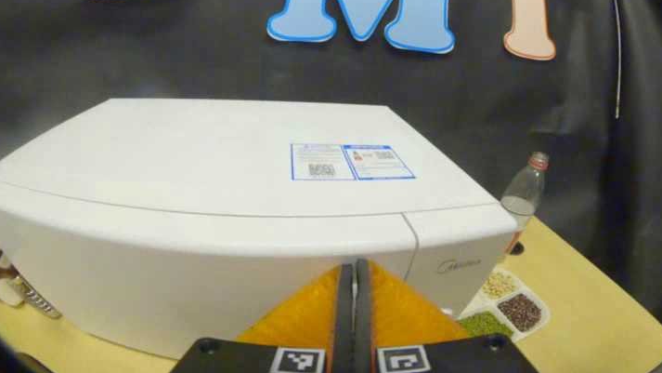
Operator: Tell me which of the white microwave oven at pixel <217, 204> and pixel <434, 339> sits nearer to the lens.
Robot: Pixel <434, 339>
Operator: depth check: the white divided food tray at pixel <506, 308> beyond the small printed sticker at pixel <357, 160>? (yes/no)
Robot: Yes
Operator: Give the depth of pixel <545, 306> relative to the camera.
Robot: Approximately 343 mm
